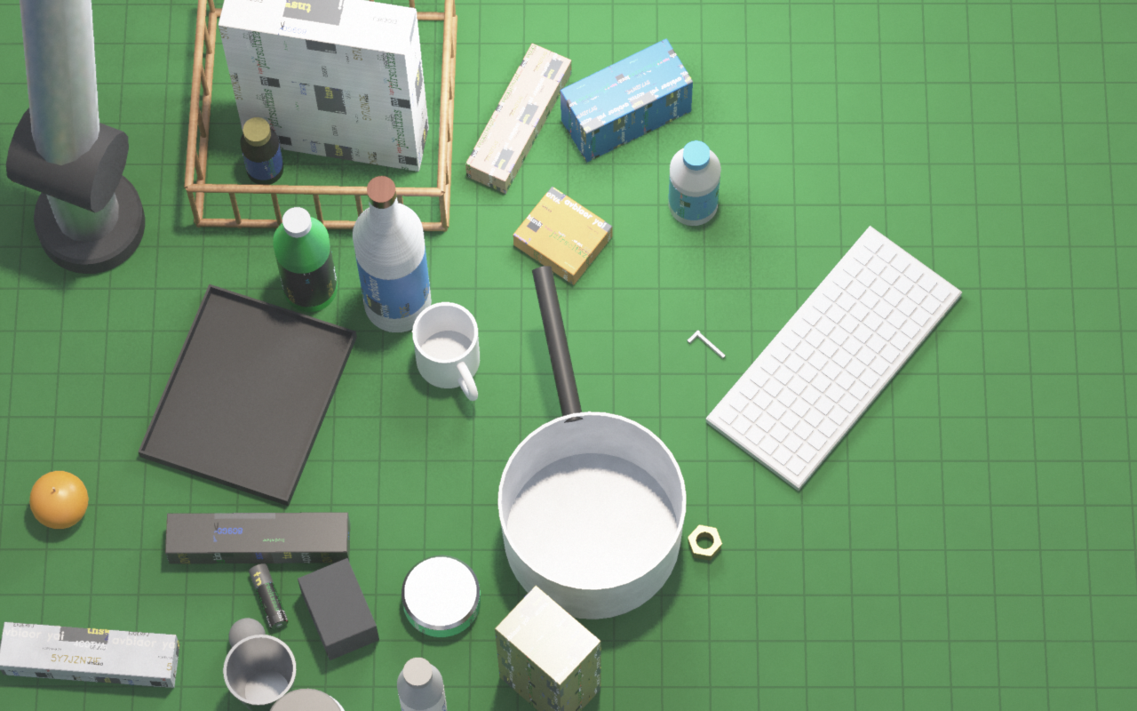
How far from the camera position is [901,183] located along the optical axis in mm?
3743

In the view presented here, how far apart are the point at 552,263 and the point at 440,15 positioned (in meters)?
0.348

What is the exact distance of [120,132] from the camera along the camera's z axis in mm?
3542

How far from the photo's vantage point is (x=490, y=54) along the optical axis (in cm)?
381.0

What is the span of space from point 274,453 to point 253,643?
0.822 feet

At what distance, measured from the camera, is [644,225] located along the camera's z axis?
372.7cm

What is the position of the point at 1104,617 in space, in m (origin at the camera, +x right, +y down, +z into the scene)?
(0.582, 0.284, 3.547)

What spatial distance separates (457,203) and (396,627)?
50.9cm

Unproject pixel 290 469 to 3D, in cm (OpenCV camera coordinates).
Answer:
(-30.8, 12.6, 361.6)

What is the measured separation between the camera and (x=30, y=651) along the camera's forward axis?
350.5cm

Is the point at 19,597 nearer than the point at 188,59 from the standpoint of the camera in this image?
Yes

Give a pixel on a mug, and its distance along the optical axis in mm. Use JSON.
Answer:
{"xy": [448, 347], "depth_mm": 3668}

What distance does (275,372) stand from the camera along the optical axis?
12.005ft

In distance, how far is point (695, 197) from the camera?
365.5 cm

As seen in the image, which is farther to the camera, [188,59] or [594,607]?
[188,59]

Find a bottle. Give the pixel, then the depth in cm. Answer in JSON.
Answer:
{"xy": [694, 184], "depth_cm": 363.5}

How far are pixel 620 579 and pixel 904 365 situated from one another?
0.407 meters

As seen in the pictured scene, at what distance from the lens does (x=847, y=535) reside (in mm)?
3585
